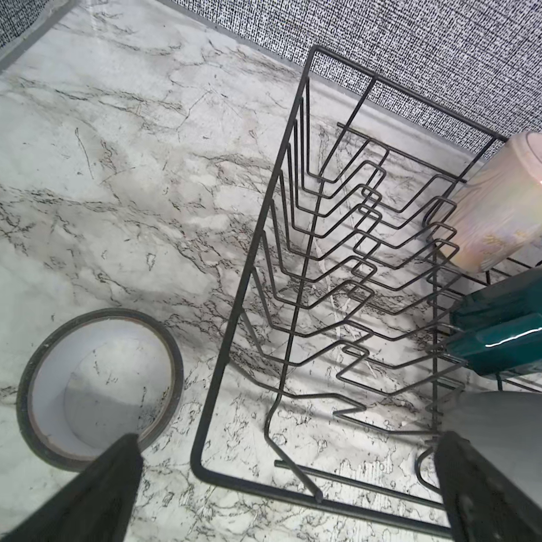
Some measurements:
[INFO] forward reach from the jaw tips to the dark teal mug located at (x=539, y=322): 12.8 centimeters.
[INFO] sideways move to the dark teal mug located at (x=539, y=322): 19.5 centimeters right.
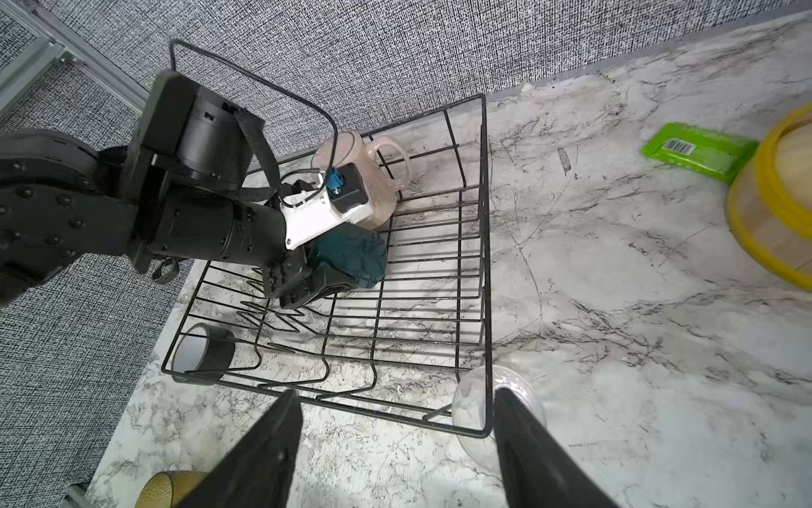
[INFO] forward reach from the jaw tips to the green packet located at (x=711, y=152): 25.2 centimeters.
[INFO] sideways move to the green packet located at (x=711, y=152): 33.5 centimeters right.
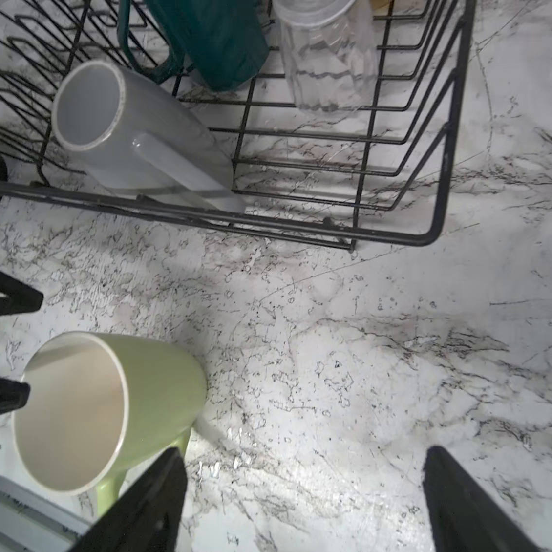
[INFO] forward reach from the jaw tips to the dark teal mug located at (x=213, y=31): 21.9 centimeters.
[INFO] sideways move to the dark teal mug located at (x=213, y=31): 6.6 centimeters left.
